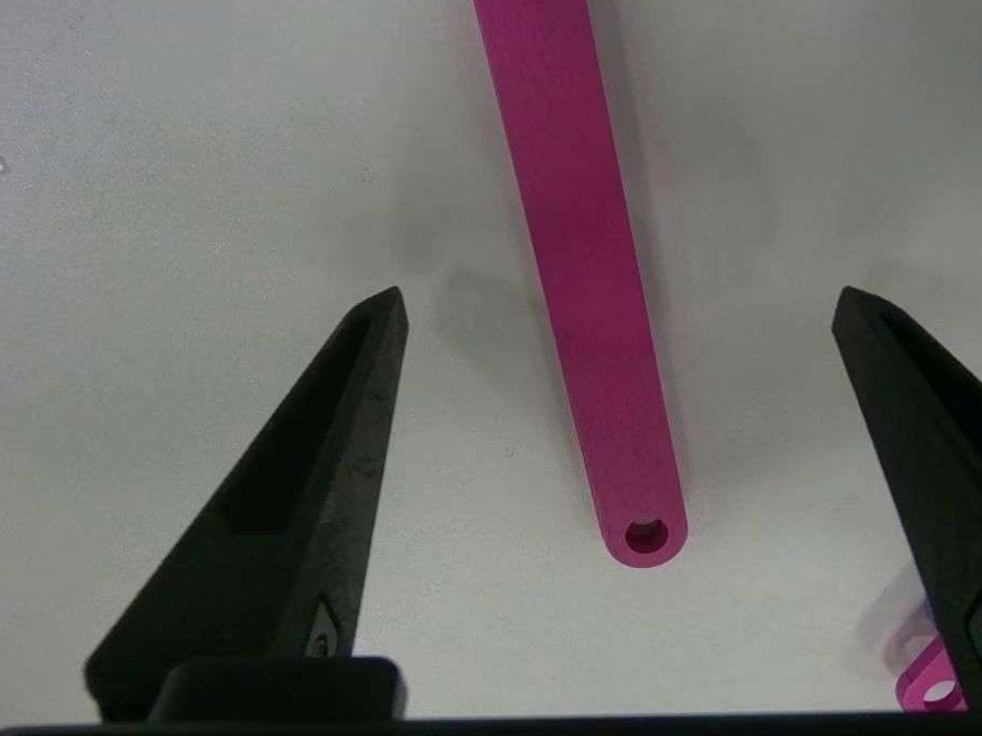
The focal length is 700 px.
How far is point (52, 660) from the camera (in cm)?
15.4
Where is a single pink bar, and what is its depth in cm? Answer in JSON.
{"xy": [579, 258], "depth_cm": 12.9}
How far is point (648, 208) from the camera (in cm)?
13.3
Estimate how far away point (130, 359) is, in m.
0.135
